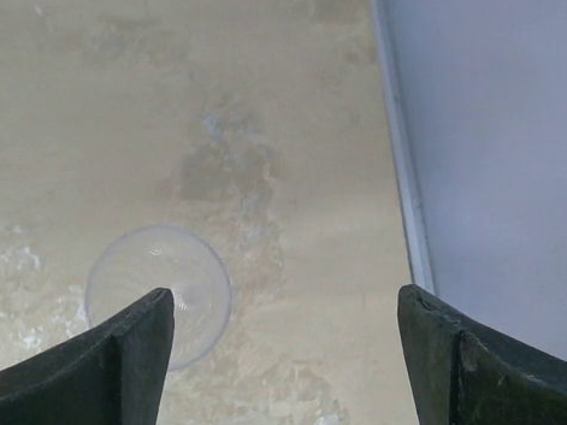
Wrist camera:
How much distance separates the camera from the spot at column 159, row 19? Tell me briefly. I'd estimate 415 millimetres.
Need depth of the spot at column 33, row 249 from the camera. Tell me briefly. That's 369 millimetres.
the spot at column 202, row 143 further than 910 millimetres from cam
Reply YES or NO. NO
